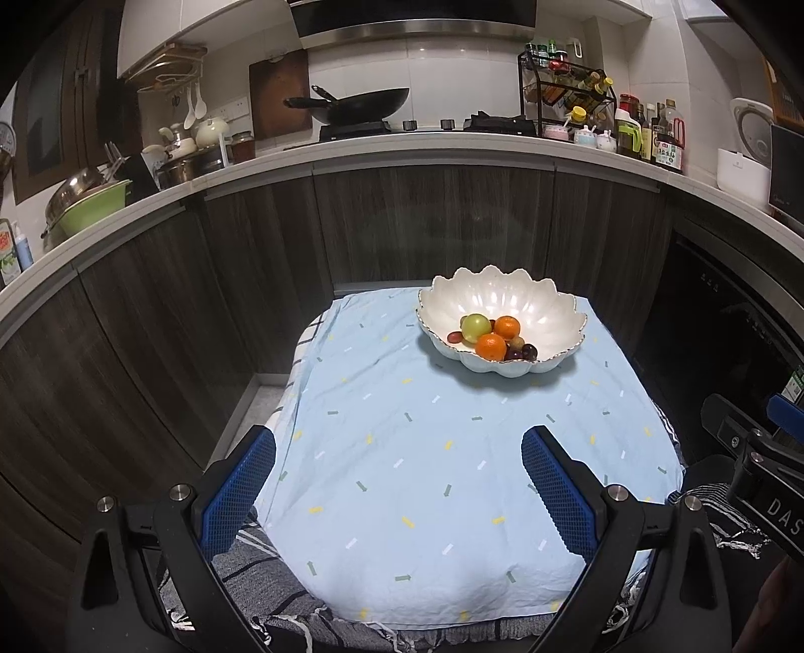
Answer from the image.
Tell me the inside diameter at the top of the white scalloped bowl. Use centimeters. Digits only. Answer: 27
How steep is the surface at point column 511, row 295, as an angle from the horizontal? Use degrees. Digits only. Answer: 46
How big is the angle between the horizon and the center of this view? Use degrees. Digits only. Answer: 34
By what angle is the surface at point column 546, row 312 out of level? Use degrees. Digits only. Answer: 49
